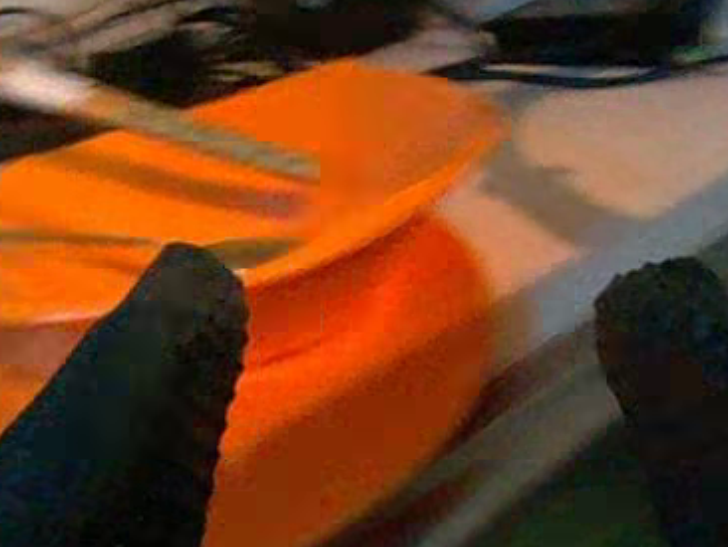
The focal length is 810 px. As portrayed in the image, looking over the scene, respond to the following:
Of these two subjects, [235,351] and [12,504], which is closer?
[12,504]

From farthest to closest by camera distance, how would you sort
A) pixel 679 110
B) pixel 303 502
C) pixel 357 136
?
1. pixel 679 110
2. pixel 357 136
3. pixel 303 502

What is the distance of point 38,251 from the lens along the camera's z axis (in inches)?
11.06

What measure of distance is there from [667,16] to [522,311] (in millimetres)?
257

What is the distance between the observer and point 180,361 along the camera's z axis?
0.08 m

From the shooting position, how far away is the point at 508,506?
20.5cm

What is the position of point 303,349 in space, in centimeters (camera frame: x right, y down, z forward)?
(-2.0, 2.4, 26.6)

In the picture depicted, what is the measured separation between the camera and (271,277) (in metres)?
0.19

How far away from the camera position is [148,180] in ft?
1.06

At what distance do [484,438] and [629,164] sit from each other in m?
0.18

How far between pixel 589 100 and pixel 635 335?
1.170 ft

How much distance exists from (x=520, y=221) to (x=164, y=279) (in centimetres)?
25.1

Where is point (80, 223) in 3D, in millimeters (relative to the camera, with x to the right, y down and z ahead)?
(-109, -20, 307)

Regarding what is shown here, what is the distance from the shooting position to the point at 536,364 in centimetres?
24.4

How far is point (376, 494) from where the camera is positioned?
0.594 ft

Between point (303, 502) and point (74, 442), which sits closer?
point (74, 442)

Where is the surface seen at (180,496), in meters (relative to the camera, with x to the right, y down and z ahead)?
(-0.018, 0.021, 0.077)

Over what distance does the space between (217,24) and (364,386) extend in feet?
1.58

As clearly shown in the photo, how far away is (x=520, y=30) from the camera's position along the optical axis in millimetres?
503

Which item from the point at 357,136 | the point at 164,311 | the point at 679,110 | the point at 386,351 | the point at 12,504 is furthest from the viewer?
the point at 679,110

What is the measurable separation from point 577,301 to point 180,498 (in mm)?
211

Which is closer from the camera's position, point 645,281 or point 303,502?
point 645,281

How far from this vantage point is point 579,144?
381 millimetres
